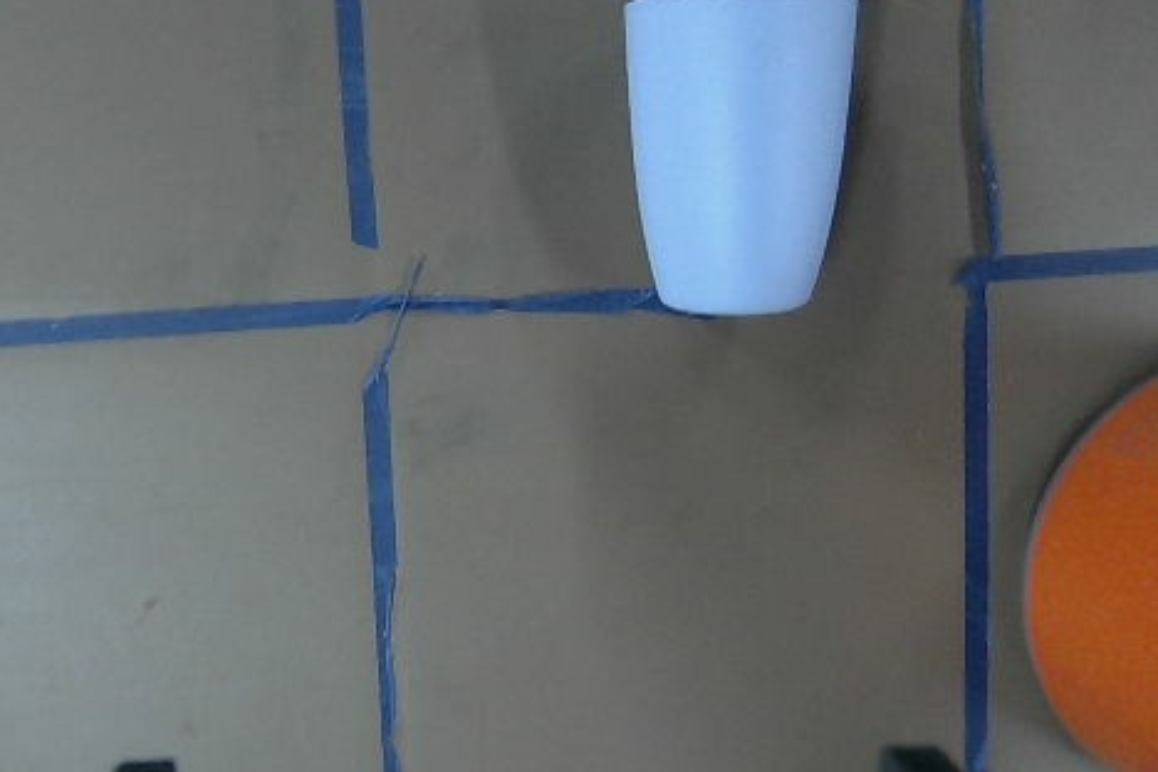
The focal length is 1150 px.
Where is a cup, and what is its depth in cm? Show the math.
Pixel: (741, 72)
Opposite edges: (634, 149), (842, 149)
Apparent size = 842 - 634 = 208 px
Physical size ~ 7.0 cm
Distance = focal length * physical size / apparent size = 1150 * 7.0 / 208 = 38.7 cm
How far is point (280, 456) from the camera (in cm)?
44.9
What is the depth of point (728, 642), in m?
0.464
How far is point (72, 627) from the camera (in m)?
0.454
